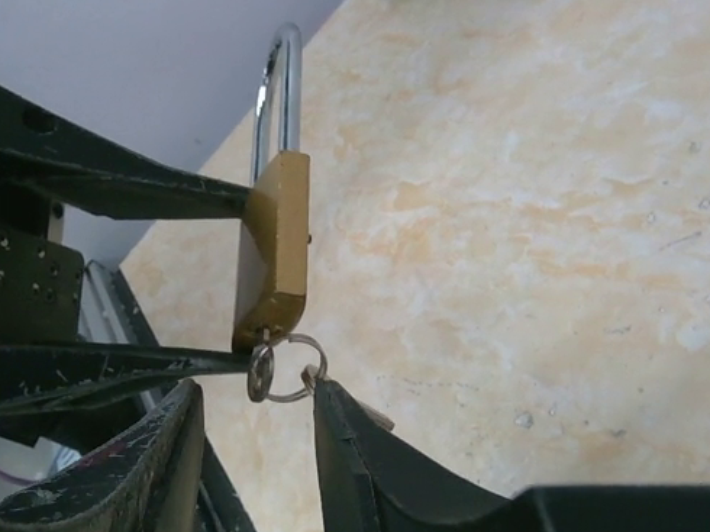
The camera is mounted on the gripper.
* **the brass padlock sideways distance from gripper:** Right by 3 mm
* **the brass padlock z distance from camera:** 155 mm
